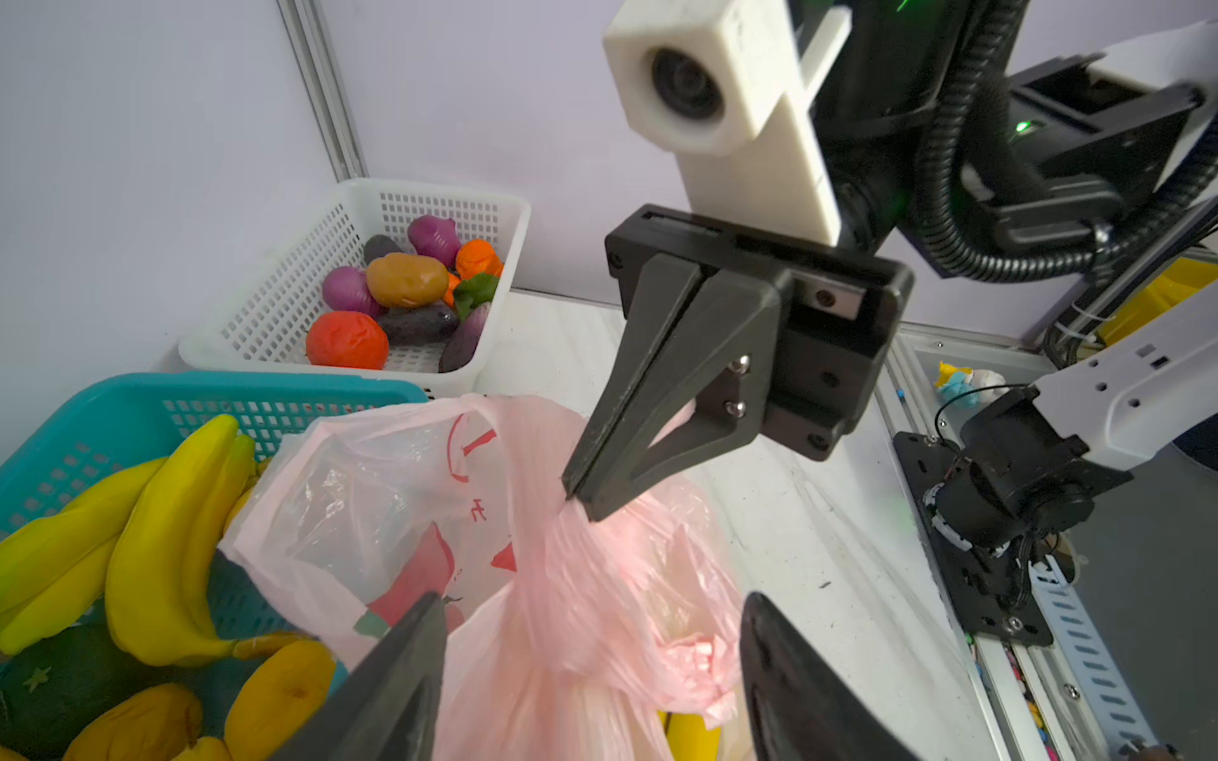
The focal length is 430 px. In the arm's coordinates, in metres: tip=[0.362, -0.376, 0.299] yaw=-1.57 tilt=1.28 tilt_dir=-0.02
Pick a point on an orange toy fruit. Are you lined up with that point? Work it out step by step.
Orange toy fruit: at (344, 342)
Spot straight below the gripper: (589, 673)
Gap right in the image ≈ -0.241 m
Gap up in the image ≈ 0.305 m
Image right, in the arm's axes = (cos(yaw), sin(yaw)) = (cos(-1.57), sin(-1.57)) = (0.001, -1.000)
Image up, in the arm's axes = (-sin(yaw), cos(yaw)) = (1.000, 0.001)
Move = gap right × image right + gap up × image up = -0.241 × (0.001, -1.000) + 0.305 × (1.000, 0.001) = (0.305, 0.241) m
Target = tip + move = (0.362, -0.376) + (0.305, 0.241) = (0.667, -0.135) m
Distance to move = √(0.305² + 0.241²) = 0.389 m
Lined up (within 0.02 m)? 0.389 ≥ 0.02, so no
